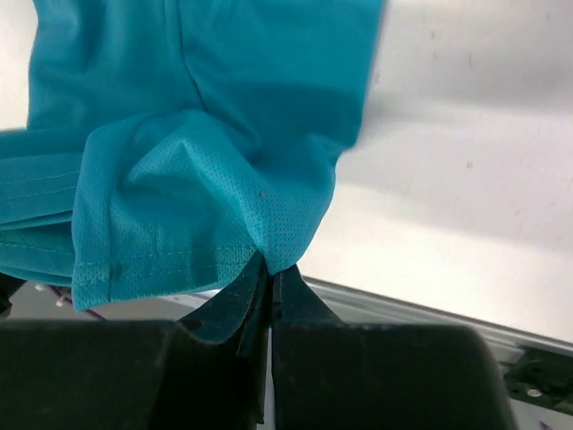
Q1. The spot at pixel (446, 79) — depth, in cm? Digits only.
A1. 18.6

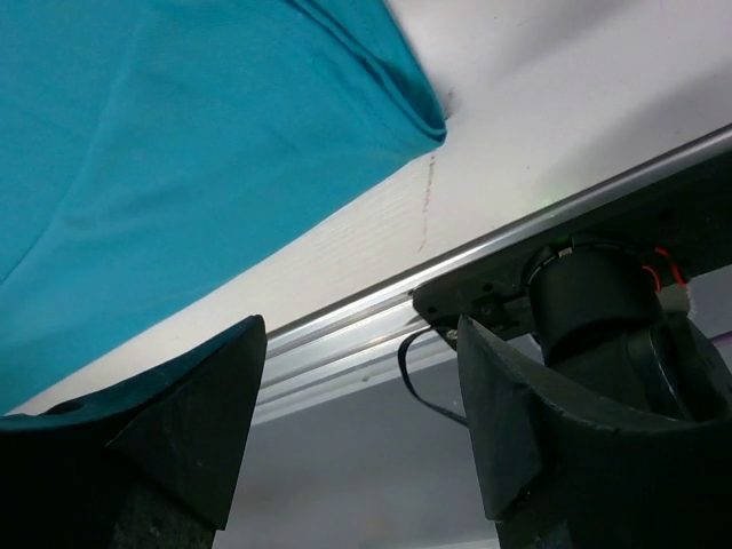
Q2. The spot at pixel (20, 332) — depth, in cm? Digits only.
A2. 36.1

